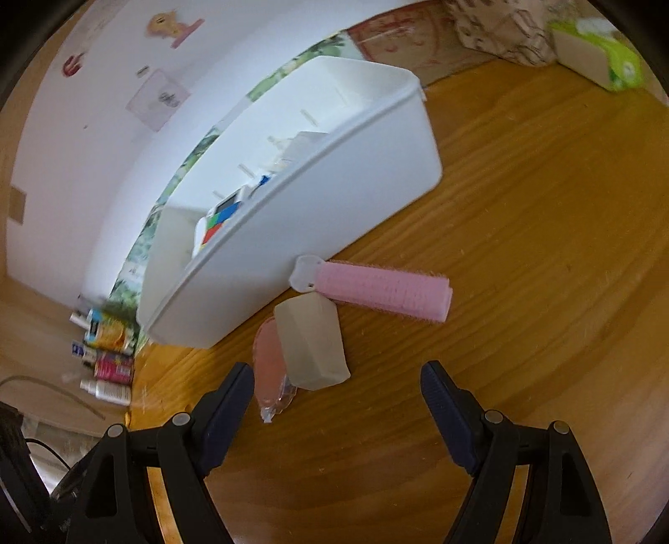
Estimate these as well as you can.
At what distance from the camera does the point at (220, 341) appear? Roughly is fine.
Somewhere near 10 in.
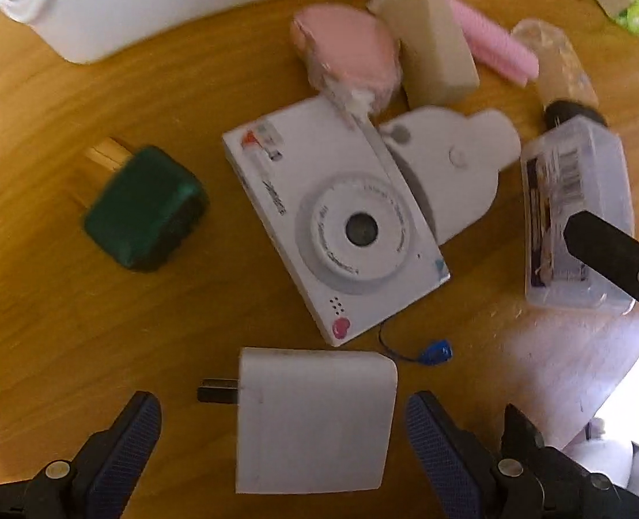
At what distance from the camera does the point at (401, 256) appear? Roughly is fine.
Somewhere near 5 in.
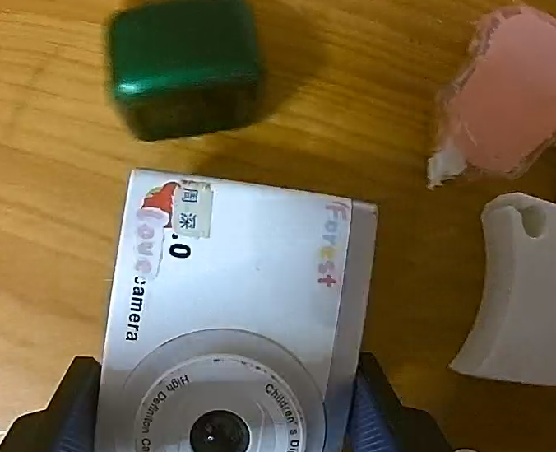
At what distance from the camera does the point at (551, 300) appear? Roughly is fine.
Somewhere near 5 in.
